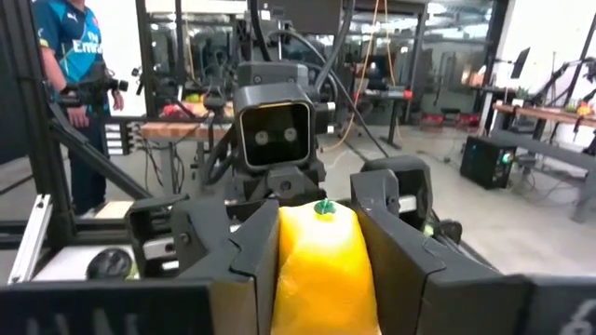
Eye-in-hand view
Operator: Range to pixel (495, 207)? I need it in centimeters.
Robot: 273.0 centimeters
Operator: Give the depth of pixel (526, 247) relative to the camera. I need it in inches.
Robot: 84.2 inches
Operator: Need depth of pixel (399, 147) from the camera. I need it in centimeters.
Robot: 433.2 centimeters
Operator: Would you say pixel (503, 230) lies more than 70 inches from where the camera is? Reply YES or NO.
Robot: YES
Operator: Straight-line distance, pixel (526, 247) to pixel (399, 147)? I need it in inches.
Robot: 92.9 inches
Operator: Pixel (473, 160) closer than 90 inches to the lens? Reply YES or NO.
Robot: NO
